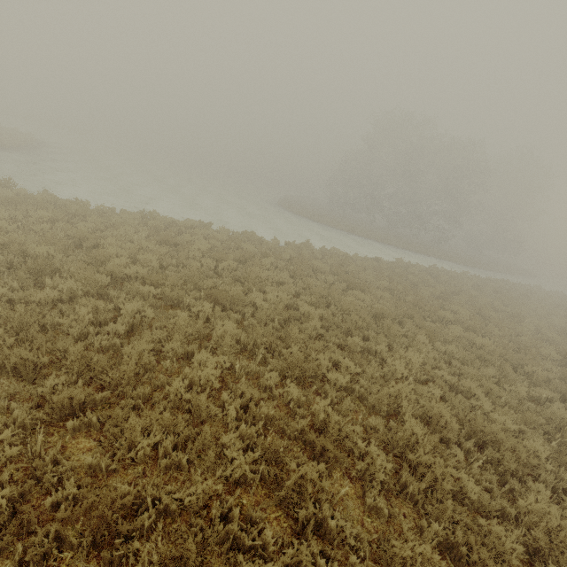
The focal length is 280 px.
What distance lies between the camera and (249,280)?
31.2 ft

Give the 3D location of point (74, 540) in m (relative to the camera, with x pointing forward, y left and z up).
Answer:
(2.77, 2.04, -2.51)

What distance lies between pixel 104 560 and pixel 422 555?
3.47 m

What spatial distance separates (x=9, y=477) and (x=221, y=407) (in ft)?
8.82

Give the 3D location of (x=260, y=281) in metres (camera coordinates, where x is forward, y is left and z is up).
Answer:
(10.12, 0.81, 0.08)

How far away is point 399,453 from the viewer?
486cm

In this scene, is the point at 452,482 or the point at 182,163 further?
the point at 182,163

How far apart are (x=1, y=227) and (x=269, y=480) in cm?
990

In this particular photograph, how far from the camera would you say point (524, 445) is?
18.4 ft

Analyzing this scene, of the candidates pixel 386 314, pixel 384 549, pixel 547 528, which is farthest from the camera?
pixel 386 314

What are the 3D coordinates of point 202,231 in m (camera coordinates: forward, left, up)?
(14.09, 4.03, 2.58)

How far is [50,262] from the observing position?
735cm

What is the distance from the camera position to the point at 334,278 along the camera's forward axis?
43.2 feet

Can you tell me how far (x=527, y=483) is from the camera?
5.05 meters

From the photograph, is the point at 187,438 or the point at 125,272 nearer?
the point at 187,438

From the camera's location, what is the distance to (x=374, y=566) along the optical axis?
3486 millimetres

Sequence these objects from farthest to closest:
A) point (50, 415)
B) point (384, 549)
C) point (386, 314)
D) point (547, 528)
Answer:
point (386, 314) → point (547, 528) → point (50, 415) → point (384, 549)

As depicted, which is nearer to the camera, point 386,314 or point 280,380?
point 280,380

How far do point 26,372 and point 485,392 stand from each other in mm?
9958

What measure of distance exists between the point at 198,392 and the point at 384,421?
11.8 ft

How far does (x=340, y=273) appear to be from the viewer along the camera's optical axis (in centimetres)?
1395
